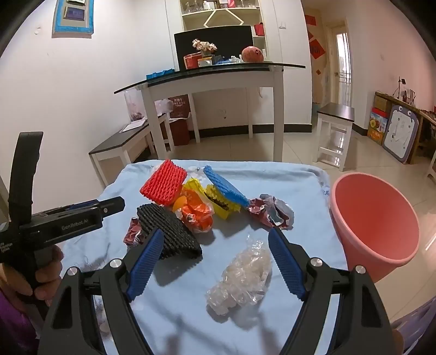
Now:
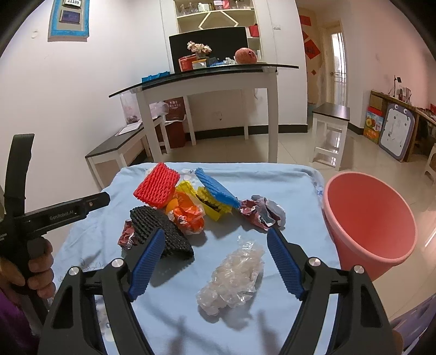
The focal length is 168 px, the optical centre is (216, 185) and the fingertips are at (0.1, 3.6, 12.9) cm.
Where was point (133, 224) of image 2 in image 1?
[140, 222]
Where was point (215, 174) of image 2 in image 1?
[223, 172]
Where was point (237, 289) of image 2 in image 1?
[248, 288]
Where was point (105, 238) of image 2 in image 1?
[109, 235]
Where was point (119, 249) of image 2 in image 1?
[125, 247]
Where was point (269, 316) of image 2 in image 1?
[269, 315]
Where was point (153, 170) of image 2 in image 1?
[160, 167]
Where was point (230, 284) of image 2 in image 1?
[241, 283]
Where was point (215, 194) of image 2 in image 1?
[225, 192]
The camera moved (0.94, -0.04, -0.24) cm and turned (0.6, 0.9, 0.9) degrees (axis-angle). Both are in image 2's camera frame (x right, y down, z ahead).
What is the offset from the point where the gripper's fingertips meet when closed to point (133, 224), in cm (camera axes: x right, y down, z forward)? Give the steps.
Match in image 1: (140, 222)
Lens distortion: too large to triangulate
Depth by eye ≈ 20.7 cm
Right of the camera ≈ -11.6 cm
Down from the camera ≈ 5.4 cm
From the fingertips = (right, down, depth) − fingertips = (-11.6, 5.4, 20.7) − (0.1, 3.6, 12.9) = (-11.7, 1.8, 7.8) cm
Between the fingers? no
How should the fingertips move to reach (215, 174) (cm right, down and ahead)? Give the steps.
Match in image 1: (223, 172)
Lens distortion: small
With the camera's turn undone = (223, 172) rotated by (-0.6, -0.9, -0.9) degrees = (220, 174)
Parallax in x = 220 − 215 = 5 px, too small to triangulate
Depth by eye ≈ 37.6 cm
Right of the camera = (x − centre x) × depth / focal length = (215 − 216) × 37.6 / 168 = -0.2 cm
Down from the camera = (y − centre y) × depth / focal length = (174 − 185) × 37.6 / 168 = -2.5 cm
From the fingertips = (right, down, depth) − fingertips = (-0.2, -2.5, 37.6) − (0.1, 3.6, 12.9) = (-0.3, -6.1, 24.7) cm
Between the fingers? no
